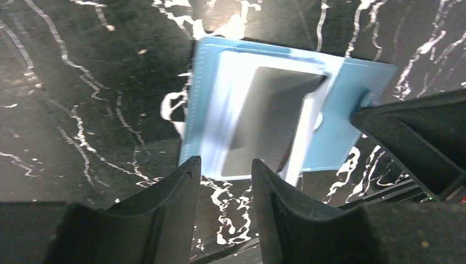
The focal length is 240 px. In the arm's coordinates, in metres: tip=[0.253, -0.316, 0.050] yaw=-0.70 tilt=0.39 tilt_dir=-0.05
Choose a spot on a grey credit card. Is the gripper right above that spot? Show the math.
Grey credit card: at (280, 87)
Where the gripper would land: (213, 136)
Error right in the image ≈ 0.046 m
Error up in the image ≈ 0.034 m
Image right, in the arm's axes = (cos(yaw), sin(yaw)) = (cos(-0.70), sin(-0.70)) = (0.765, -0.644)
Image up, in the arm's axes = (-sin(yaw), cos(yaw)) = (0.644, 0.765)
Move = error right · image right + error up · image up = 0.046 · (0.765, -0.644) + 0.034 · (0.644, 0.765) = (0.057, -0.004) m
New position = tip + move = (0.253, -0.316) + (0.057, -0.004) = (0.310, -0.320) m
Length of the move = √(0.057² + (-0.004)²) = 0.057 m
Lined up (within 0.02 m)? 0.057 ≥ 0.02, so no
